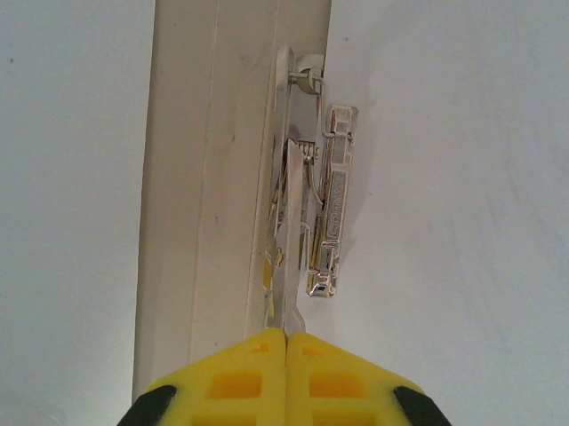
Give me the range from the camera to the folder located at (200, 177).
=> 123 millimetres
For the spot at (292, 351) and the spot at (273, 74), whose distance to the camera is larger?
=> the spot at (273, 74)
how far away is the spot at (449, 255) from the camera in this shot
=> 133 millimetres
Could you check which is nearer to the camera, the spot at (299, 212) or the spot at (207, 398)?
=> the spot at (207, 398)
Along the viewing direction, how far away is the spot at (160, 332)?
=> 129 millimetres
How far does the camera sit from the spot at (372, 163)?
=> 127 millimetres
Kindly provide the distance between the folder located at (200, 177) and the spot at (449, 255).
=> 97 millimetres
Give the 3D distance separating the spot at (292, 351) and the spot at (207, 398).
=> 23 millimetres
